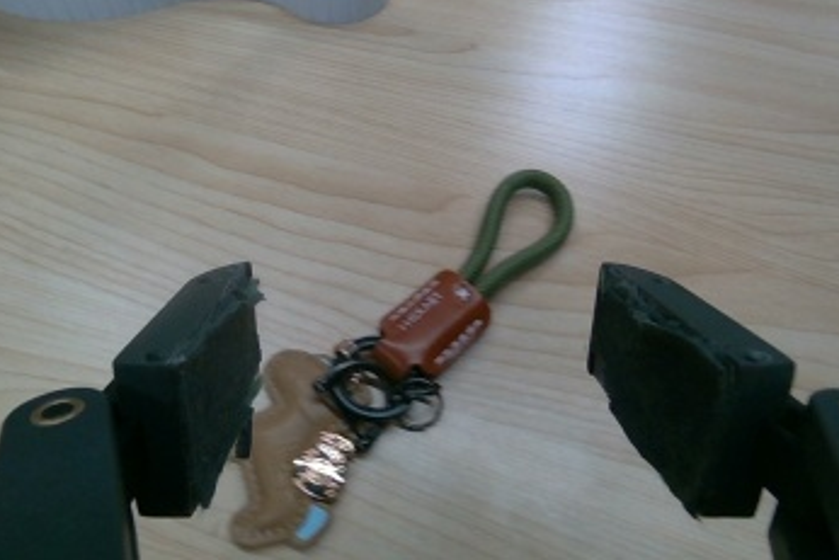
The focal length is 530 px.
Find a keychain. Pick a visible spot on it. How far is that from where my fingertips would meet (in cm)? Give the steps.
Where the fingertips would meet: at (423, 299), depth: about 11.2 cm
Keychain: at (345, 396), depth: about 15.7 cm
Forward = object depth - fingertip depth = 15.7 - 11.2 = 4.5 cm
Right of the fingertips: about -2.0 cm
Down from the fingertips: about 3.2 cm
Total distance = sqrt(forward^2 + right^2 + down^2) = sqrt(4.5^2 + (-2.0)^2 + 3.2^2) = 5.9 cm
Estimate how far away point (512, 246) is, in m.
0.199
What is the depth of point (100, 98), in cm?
23.4
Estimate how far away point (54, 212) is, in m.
0.200
